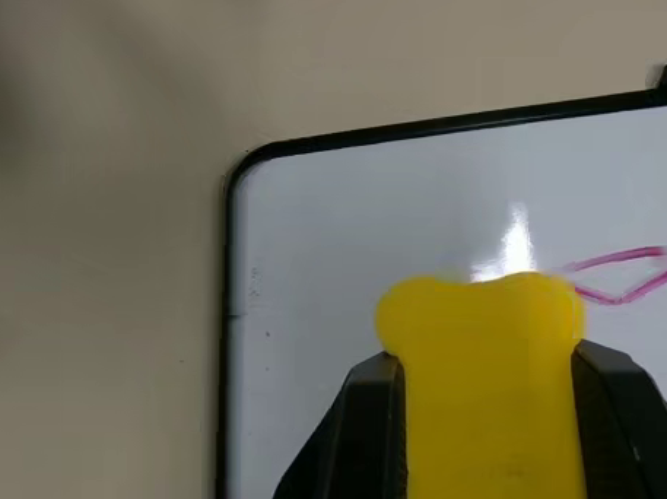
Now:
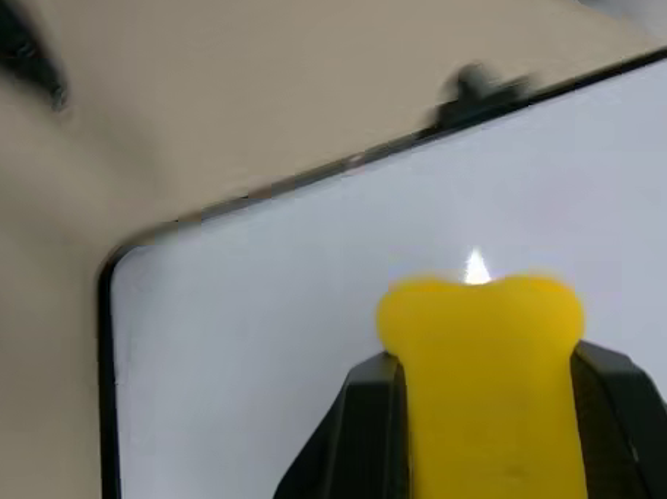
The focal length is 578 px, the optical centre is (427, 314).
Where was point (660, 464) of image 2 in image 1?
on the gripper
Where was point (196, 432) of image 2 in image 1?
[296, 385]
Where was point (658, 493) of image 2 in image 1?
on the gripper
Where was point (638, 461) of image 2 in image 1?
on the gripper
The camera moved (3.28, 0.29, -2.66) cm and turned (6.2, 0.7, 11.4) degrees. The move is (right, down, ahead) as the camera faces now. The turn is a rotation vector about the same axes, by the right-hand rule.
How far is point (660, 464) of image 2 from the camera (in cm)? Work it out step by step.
In image 1: it moves with the camera, so can't triangulate
Estimated depth ≈ 6.7 cm
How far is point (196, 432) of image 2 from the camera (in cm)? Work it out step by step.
In image 1: (296, 385)
Lens distortion: small
With the camera's turn undone = (296, 385) rotated by (-6.2, -0.7, -11.4) degrees = (309, 476)
Shift in x = 309 - 196 = 113 px
Pixels from centre = 309 - 427 = -118 px
Depth = (focal length · move right - pixels from centre · move ahead) / shift = (578 · 3.28 - (-118) · (-2.66)) / 113 = (1895.84 - 313.88) / 113 = 1581.96 / 113 = 14.0 cm
